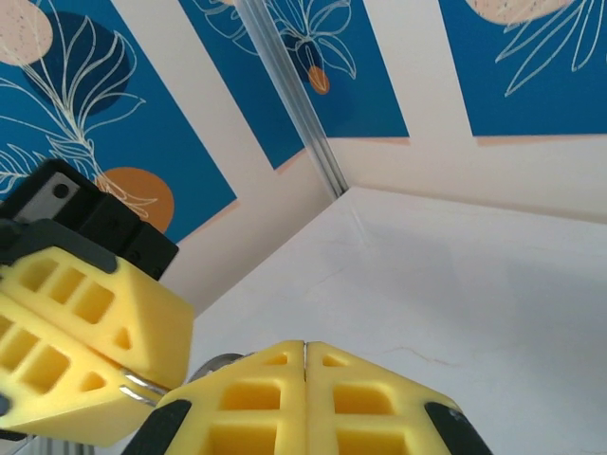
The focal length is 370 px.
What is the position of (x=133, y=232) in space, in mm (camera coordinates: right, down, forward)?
(-80, 2, 177)

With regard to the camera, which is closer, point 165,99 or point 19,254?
point 19,254

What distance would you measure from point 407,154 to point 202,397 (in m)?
0.686

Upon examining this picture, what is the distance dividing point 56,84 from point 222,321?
492mm

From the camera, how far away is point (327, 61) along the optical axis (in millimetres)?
702

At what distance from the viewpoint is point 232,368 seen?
76 mm

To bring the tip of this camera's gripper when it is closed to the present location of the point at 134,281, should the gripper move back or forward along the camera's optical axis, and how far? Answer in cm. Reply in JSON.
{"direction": "forward", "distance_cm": 1.8}

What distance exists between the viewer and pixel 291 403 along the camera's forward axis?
64 mm

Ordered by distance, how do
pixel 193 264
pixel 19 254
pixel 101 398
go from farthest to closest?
pixel 193 264, pixel 19 254, pixel 101 398

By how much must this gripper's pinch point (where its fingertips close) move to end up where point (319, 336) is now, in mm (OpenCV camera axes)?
(25, 129, 460)

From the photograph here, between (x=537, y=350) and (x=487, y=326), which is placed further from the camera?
(x=487, y=326)

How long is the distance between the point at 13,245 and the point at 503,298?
19.43 inches

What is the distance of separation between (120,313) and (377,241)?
0.603m

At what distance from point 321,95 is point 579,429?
678mm

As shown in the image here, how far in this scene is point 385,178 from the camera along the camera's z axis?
31.23 inches

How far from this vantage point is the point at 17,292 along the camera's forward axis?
0.111m

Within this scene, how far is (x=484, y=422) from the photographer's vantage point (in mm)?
361

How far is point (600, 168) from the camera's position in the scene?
1.477 feet

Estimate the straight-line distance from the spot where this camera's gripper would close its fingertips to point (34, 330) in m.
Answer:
0.078

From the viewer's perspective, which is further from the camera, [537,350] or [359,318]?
[359,318]

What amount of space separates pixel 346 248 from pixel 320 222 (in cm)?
14.5

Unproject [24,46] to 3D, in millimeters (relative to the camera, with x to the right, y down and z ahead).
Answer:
(-432, -281, 575)

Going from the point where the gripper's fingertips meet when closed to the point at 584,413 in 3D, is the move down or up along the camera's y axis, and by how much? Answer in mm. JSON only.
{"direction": "down", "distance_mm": 133}

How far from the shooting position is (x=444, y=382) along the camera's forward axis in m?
0.412

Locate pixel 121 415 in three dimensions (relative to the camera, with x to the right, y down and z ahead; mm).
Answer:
(-48, 50, 98)

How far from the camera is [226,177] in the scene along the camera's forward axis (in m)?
0.791

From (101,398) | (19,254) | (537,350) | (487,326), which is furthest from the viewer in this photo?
(487,326)
